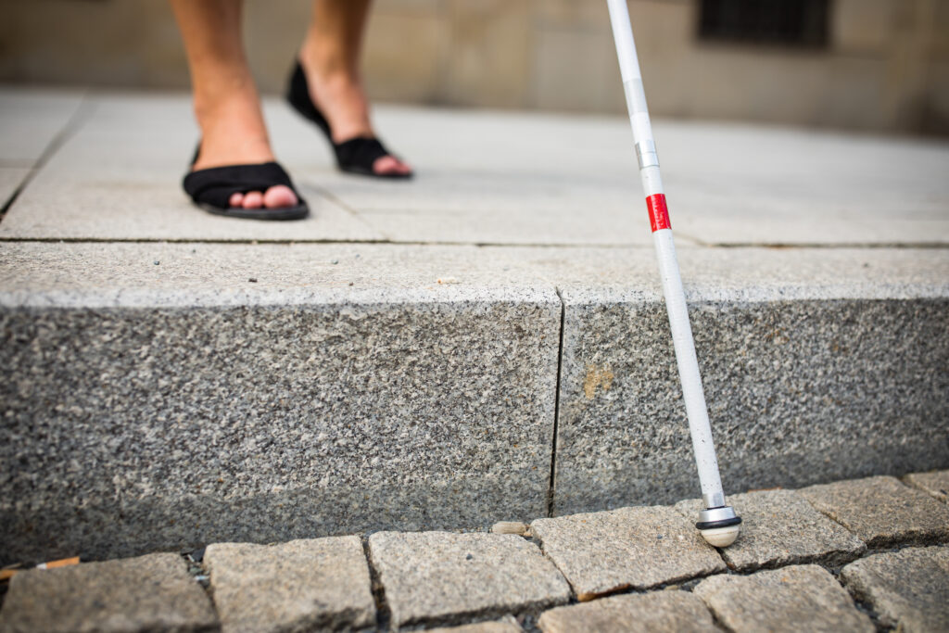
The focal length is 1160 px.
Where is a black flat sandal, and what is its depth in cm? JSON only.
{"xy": [347, 149], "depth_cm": 116.8}
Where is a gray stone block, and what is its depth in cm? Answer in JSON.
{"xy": [782, 531], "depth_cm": 75.1}
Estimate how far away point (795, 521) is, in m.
0.762
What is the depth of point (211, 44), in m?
0.963
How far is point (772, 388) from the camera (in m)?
0.796
